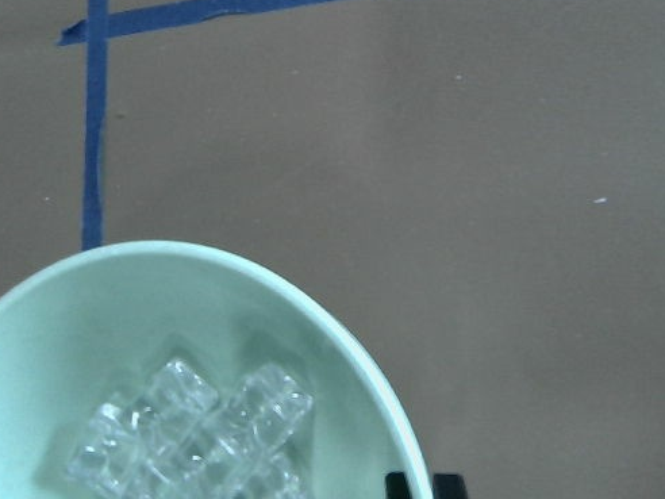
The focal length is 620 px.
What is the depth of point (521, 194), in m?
0.201
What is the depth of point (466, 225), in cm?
20.5
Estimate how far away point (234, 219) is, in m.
0.229
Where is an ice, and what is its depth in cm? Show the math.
Location: (179, 444)
Opposite edges: (87, 429), (296, 429)
Size in pixels = 296 - 87 = 209 px
Real size: about 6.7 cm
Depth = focal length * real size / size in pixels = 620 * 6.7 / 209 = 19.9 cm
